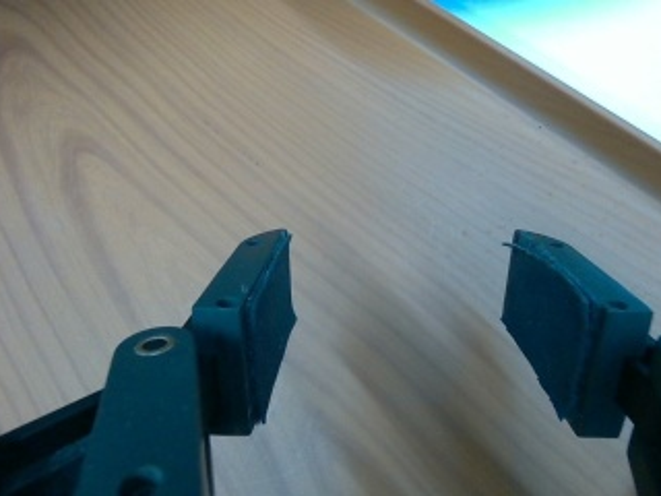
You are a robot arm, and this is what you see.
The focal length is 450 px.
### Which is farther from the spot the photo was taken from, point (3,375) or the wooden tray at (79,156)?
the wooden tray at (79,156)

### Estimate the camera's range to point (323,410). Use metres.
0.130 metres

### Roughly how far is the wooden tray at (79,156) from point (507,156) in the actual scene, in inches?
6.2 inches

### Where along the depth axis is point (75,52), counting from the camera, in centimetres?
19.4 centimetres

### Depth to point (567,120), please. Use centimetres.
13.9 centimetres

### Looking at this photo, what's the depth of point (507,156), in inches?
5.6 inches

